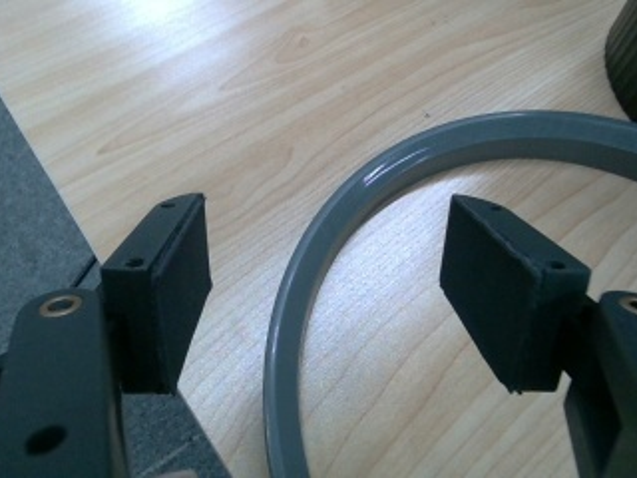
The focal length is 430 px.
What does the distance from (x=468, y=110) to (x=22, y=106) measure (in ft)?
0.830

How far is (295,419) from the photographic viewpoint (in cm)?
15.2

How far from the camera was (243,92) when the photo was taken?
246 mm

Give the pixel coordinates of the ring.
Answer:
(500, 134)

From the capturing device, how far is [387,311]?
187mm

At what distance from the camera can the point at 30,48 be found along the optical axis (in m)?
0.261

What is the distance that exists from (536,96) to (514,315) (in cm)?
20.8

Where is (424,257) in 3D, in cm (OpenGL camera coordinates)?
(4.8, -0.9, -19.9)

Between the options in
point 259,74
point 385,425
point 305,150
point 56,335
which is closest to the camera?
point 56,335

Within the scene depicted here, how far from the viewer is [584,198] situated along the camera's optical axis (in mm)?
215

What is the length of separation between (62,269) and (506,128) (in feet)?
3.007

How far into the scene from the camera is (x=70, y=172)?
0.719 ft

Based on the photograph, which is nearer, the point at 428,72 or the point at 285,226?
the point at 285,226

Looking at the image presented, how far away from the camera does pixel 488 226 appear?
93 millimetres

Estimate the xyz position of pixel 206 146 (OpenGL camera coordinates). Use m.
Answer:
(-0.060, 0.049, -0.228)

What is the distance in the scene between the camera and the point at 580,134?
0.697ft

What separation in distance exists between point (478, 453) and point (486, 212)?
10.8 cm

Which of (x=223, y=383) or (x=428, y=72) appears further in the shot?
(x=428, y=72)
